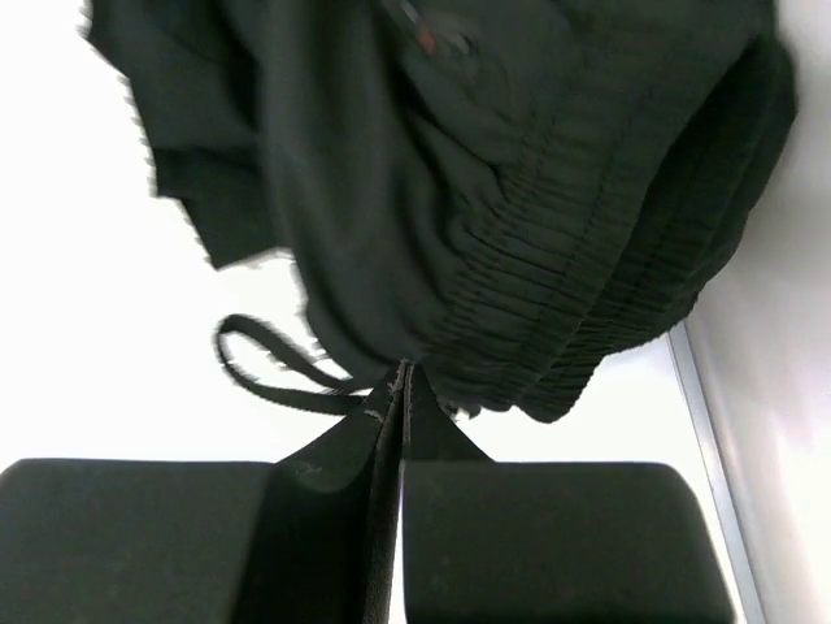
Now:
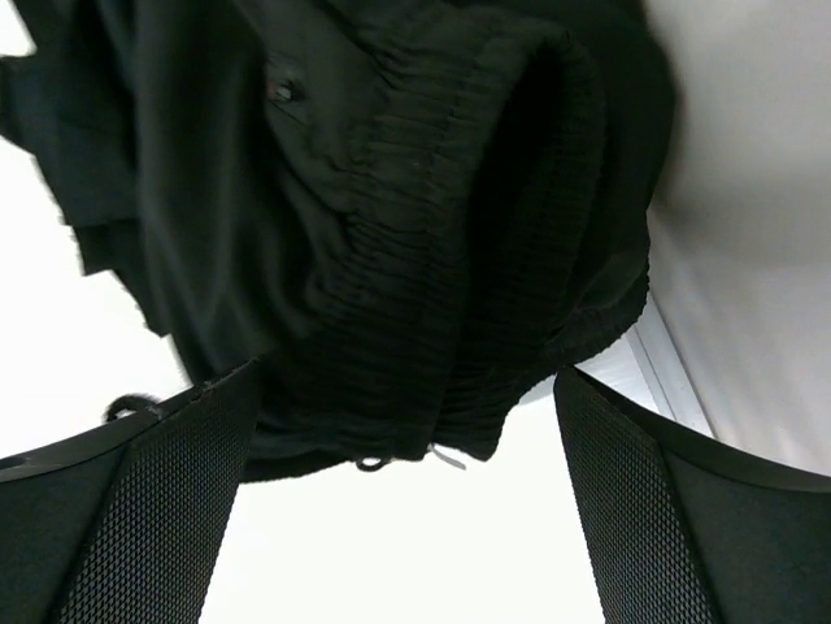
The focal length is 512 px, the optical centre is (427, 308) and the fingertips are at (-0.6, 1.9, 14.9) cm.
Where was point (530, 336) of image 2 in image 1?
[659, 299]
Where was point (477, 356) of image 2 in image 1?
[602, 314]
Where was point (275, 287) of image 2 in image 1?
[422, 225]
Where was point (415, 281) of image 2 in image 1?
[572, 235]
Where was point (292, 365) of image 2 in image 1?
[425, 300]
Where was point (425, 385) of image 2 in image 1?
[556, 333]
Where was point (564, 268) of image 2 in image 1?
[701, 242]
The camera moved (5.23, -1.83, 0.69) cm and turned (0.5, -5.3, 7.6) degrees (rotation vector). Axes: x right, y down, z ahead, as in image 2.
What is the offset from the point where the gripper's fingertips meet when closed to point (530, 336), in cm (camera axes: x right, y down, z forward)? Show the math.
In image 1: (659, 299)
Lens distortion: small
Corrected for the turn = (659, 299) rotated by (-0.5, 5.3, -7.6) degrees = (715, 268)
Shift in x = 715 - 530 = 185 px
Pixels from centre = 715 - 427 = 288 px
Depth = (focal length * move right - pixels from centre * move ahead) / shift = (512 * 5.23 - 288 * 0.69) / 185 = (2677.76 - 198.72) / 185 = 2479.04 / 185 = 13.4 cm
Right of the camera = (x - centre x) * depth / focal length = (530 - 427) * 13.4 / 512 = 2.7 cm
Down from the camera = (y - centre y) * depth / focal length = (336 - 308) * 13.4 / 512 = 0.7 cm
Offset = (right, down, depth) - fingertips = (2.7, 0.7, 13.4) - (-0.6, 1.9, 14.9) = (3.3, -1.2, -1.5) cm
Between the fingers? no
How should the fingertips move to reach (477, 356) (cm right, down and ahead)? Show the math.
In image 1: (602, 314)
Lens distortion: small
Corrected for the turn = (602, 314) rotated by (-0.5, 5.3, -7.6) degrees = (656, 291)
Shift in x = 656 - 477 = 179 px
Pixels from centre = 656 - 427 = 229 px
Depth = (focal length * move right - pixels from centre * move ahead) / shift = (512 * 5.23 - 229 * 0.69) / 179 = (2677.76 - 158.01) / 179 = 2519.75 / 179 = 14.1 cm
Right of the camera = (x - centre x) * depth / focal length = (477 - 427) * 14.1 / 512 = 1.4 cm
Down from the camera = (y - centre y) * depth / focal length = (356 - 308) * 14.1 / 512 = 1.3 cm
Offset = (right, down, depth) - fingertips = (1.4, 1.3, 14.1) - (-0.6, 1.9, 14.9) = (2.0, -0.6, -0.8) cm
Between the fingers? yes
